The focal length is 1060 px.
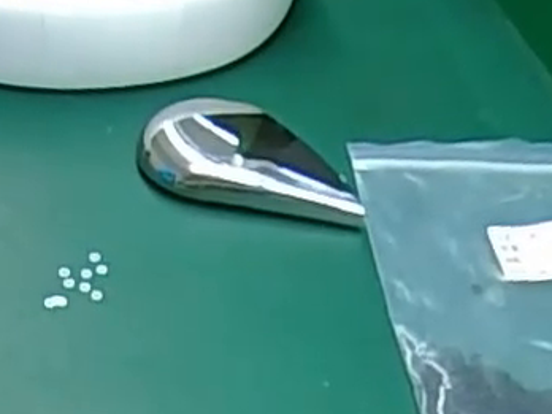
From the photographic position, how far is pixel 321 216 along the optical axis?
0.380 meters

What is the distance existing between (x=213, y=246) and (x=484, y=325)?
91 millimetres

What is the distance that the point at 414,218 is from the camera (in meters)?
0.389

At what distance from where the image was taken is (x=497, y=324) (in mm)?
355

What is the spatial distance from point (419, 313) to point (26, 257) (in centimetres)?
13.0

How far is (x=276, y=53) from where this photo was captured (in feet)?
1.512

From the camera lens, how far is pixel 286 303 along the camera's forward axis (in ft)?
1.153

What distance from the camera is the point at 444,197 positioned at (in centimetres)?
39.8

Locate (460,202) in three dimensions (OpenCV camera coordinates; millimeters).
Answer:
(64, -1, 396)

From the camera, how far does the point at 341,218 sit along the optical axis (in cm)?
38.0

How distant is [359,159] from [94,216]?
0.346ft

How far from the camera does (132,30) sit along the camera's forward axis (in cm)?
40.2

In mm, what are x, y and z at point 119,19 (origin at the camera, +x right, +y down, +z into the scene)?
(-59, -70, 398)

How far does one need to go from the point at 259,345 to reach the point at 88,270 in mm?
61

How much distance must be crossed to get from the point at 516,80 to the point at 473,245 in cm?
10.2

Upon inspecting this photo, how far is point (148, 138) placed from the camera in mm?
390

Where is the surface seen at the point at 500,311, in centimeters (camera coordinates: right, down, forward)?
(7.1, 3.4, 35.9)

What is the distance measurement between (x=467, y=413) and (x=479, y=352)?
0.028 metres
